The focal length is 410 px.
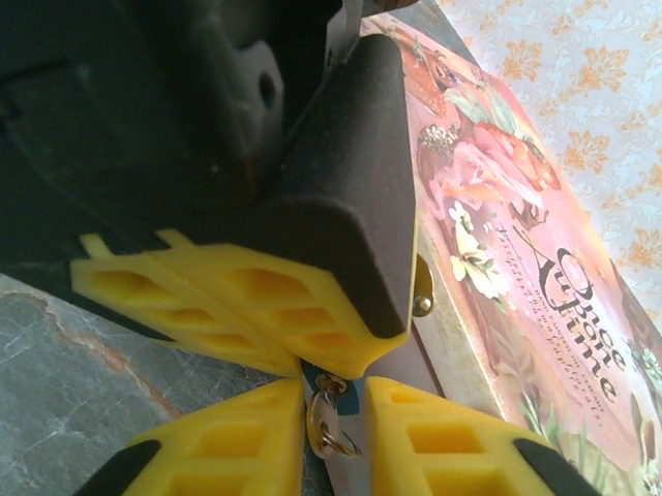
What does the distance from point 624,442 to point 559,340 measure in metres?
0.041

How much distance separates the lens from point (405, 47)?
195 mm

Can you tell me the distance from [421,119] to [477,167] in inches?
1.35

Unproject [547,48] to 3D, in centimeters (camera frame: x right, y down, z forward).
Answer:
(26.5, -24.5, 49.9)

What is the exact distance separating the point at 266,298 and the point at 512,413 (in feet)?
0.287

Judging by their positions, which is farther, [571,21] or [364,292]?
[571,21]

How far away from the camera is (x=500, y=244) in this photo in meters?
0.156

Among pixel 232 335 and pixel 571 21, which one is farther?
pixel 571 21

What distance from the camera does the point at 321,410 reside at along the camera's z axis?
92 millimetres

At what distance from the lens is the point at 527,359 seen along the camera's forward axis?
0.128 metres

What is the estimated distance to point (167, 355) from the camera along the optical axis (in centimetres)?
15.5

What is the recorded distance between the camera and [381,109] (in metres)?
0.058

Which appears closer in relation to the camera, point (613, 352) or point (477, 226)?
point (477, 226)

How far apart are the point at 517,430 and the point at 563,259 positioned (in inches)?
5.75

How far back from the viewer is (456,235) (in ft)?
0.454

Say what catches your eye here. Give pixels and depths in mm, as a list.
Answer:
- thin pale key [329,428]: 96 mm

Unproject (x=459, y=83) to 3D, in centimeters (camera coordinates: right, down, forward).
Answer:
(6.7, -8.7, 21.7)

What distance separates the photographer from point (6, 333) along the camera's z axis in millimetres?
131
